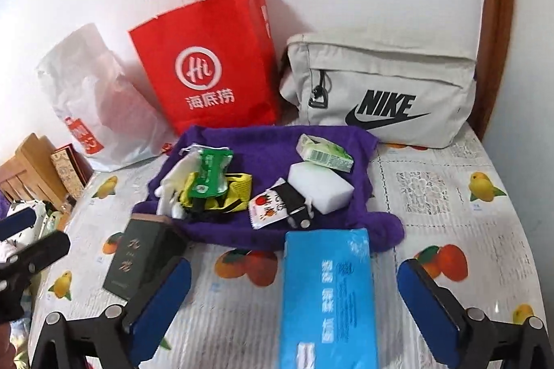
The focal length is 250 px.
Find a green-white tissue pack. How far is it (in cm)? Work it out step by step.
Location: (324, 152)
Endpoints: (321, 166), (328, 140)
Size in pixels = sqrt((328 - 321)^2 + (166 - 140)^2) = 27 px
Real size ≈ 3.9 cm
Distance from the camera = focal length * real size / size in pixels = 250 * 3.9 / 27 = 36.1 cm
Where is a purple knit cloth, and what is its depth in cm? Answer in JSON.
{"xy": [265, 144], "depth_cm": 43.7}
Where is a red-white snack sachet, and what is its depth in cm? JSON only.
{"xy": [265, 211], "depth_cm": 32.9}
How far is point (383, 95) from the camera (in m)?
0.35
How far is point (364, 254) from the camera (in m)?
0.23
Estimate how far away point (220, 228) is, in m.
0.30
